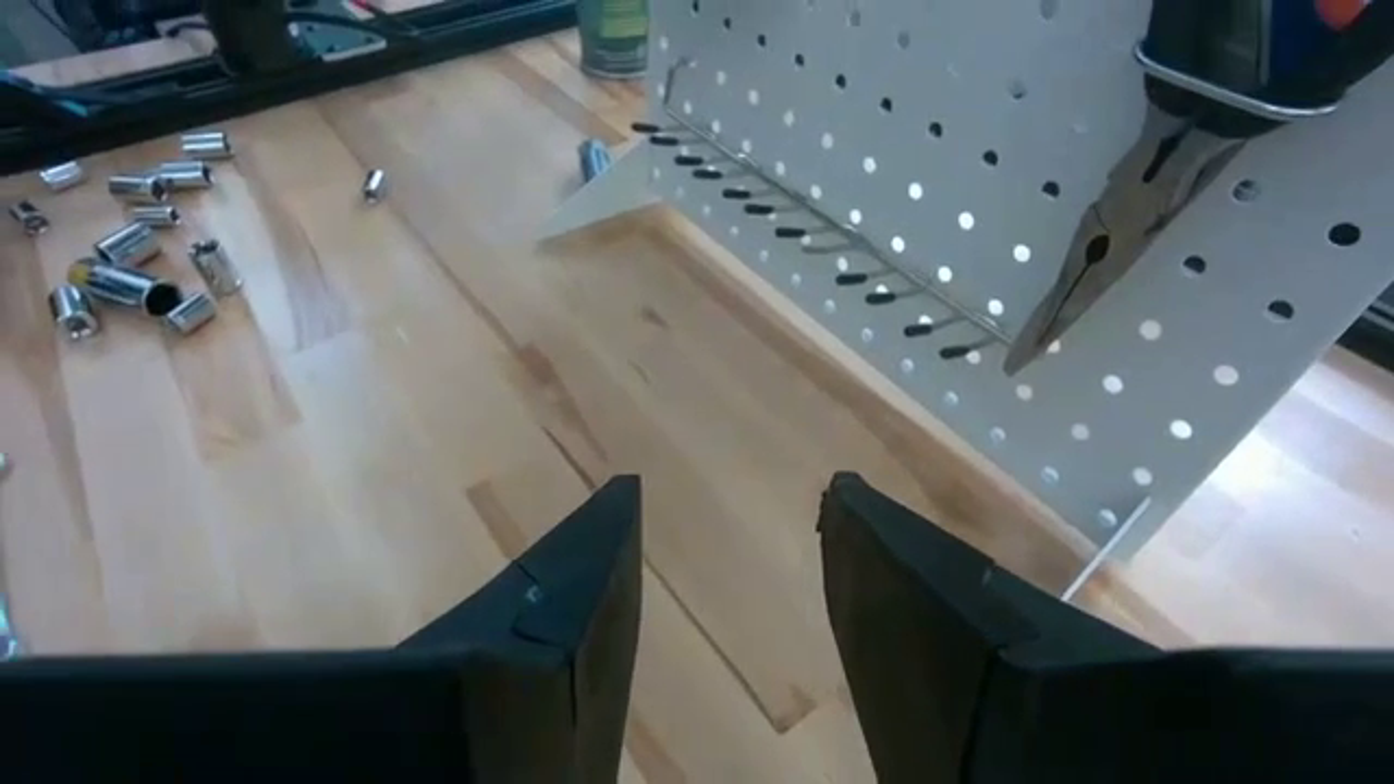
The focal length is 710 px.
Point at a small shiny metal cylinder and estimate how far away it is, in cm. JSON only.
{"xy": [70, 303], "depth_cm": 36.2}
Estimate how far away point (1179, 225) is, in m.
0.21
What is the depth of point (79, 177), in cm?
46.1
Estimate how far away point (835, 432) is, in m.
0.33
